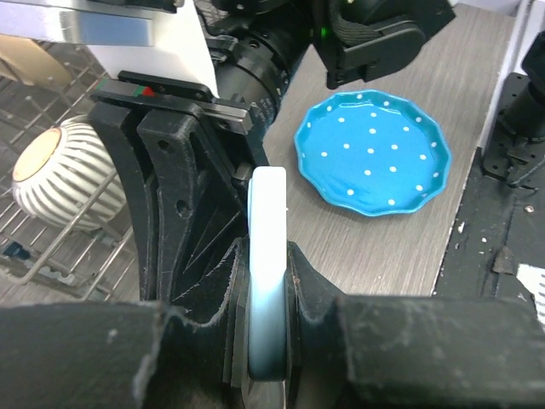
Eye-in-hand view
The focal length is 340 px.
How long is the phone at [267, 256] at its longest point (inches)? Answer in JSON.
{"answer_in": 3}
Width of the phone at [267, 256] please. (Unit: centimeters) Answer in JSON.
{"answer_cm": 1}
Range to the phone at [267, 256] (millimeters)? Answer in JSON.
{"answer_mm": 105}
